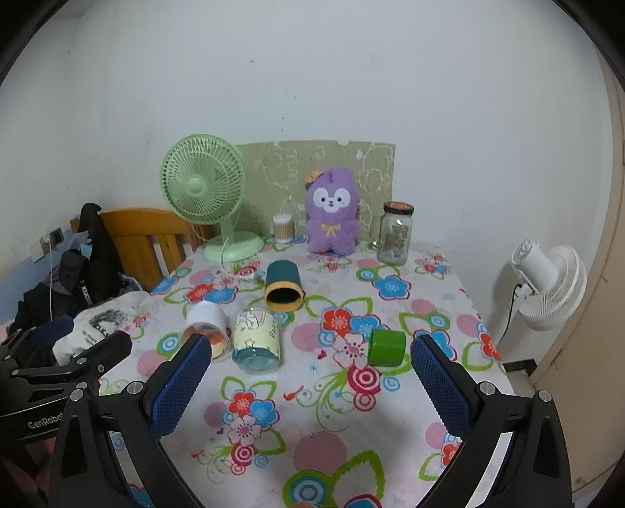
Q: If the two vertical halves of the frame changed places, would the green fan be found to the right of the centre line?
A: Yes.
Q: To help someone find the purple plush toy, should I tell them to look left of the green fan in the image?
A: No.
